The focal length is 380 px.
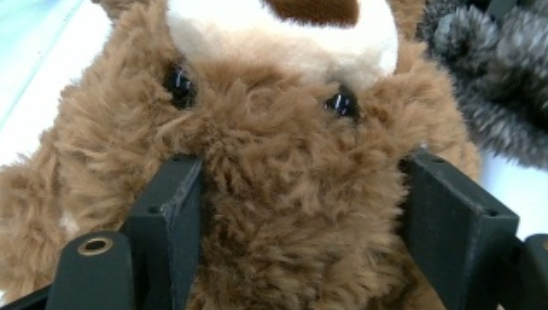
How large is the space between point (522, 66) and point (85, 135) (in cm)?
12.9

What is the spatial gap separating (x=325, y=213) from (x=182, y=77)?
4.8 centimetres

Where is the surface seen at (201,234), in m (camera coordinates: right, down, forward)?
(-0.017, 0.019, 0.090)

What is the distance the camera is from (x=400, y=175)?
3.61 inches

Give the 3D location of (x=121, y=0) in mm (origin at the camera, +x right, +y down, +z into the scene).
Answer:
(-65, -66, 159)

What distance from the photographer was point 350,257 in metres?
0.090

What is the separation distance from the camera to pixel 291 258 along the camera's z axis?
88 millimetres

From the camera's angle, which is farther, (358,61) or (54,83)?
(54,83)

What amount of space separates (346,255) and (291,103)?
0.038m

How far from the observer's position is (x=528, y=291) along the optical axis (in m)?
0.061

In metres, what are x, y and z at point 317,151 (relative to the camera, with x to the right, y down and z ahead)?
(0.010, -0.001, 0.088)

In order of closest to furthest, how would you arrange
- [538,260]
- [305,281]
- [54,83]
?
[538,260]
[305,281]
[54,83]

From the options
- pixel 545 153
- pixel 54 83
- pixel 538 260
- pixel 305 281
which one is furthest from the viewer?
pixel 54 83

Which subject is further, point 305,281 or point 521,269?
point 305,281

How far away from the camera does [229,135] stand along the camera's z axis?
0.289 ft

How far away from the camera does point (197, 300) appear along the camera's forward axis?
9.0 centimetres

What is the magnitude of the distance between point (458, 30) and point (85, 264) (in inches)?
5.67

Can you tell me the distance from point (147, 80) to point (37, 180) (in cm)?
4.0

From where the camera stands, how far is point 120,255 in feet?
0.205

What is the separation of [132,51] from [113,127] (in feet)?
0.067

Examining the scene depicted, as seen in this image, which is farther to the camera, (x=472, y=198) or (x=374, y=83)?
(x=374, y=83)

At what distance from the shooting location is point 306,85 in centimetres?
9.0

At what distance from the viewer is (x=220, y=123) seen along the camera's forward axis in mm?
89
